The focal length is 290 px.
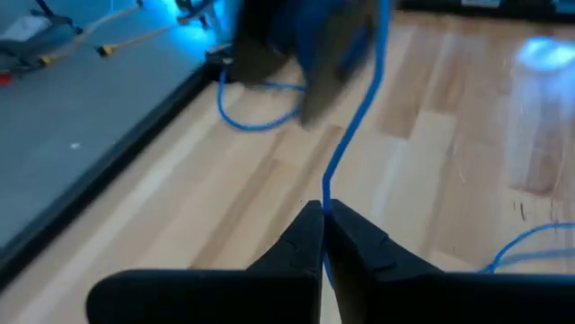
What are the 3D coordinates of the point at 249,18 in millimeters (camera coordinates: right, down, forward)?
(-15, -56, 110)

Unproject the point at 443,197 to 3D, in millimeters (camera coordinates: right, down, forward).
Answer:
(137, 29, 259)

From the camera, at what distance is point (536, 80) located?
0.34 meters

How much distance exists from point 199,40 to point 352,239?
2.71 m

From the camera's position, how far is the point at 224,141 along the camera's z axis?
13.34 inches

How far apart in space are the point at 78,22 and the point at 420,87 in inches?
147.33

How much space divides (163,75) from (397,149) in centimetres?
221.8

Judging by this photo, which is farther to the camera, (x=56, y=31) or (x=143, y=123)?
(x=56, y=31)

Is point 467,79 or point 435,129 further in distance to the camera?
point 467,79

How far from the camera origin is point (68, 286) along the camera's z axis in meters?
0.24

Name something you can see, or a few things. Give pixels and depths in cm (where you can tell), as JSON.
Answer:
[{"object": "cord", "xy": [325, 200]}, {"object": "spool", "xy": [328, 45], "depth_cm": 10.7}]

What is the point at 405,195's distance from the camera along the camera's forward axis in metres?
0.27

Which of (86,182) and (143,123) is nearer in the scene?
(86,182)

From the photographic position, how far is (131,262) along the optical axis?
0.830ft

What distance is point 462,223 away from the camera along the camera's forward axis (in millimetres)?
242

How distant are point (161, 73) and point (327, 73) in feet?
7.77

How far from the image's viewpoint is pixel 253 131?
1.126ft

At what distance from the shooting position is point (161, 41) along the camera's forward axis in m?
2.50
